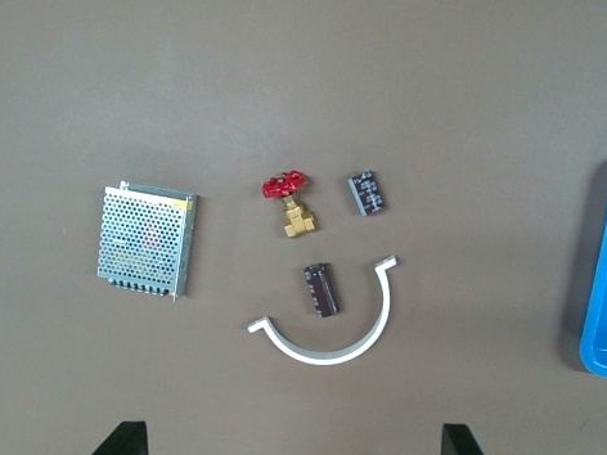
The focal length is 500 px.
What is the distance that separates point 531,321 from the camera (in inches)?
23.55

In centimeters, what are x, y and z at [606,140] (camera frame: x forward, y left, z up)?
(56.8, -35.2, 10.1)

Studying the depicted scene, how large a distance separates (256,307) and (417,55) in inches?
14.12

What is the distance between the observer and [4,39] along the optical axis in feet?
2.066

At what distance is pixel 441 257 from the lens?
60.1 cm

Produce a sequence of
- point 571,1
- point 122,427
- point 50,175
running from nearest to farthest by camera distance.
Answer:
point 122,427, point 571,1, point 50,175

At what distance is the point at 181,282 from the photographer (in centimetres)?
62.2

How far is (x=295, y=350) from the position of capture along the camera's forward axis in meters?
0.617

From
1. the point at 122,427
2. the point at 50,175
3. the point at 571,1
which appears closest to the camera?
the point at 122,427

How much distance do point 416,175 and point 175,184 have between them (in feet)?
0.962

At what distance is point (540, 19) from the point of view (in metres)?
0.563

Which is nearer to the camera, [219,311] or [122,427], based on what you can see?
[122,427]

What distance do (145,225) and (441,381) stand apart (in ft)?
1.358

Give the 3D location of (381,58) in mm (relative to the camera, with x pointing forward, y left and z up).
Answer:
(586, -90, 194)

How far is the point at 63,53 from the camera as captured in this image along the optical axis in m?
0.624

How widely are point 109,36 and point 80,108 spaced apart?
93 millimetres

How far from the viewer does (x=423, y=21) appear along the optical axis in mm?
577

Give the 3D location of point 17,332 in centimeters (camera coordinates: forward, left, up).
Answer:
(67.0, 38.2, -14.1)

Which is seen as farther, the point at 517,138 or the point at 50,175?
the point at 50,175

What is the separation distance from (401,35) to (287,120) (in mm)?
163

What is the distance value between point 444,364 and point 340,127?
321mm

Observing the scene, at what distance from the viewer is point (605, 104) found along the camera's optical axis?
565mm

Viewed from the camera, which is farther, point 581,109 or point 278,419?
point 278,419
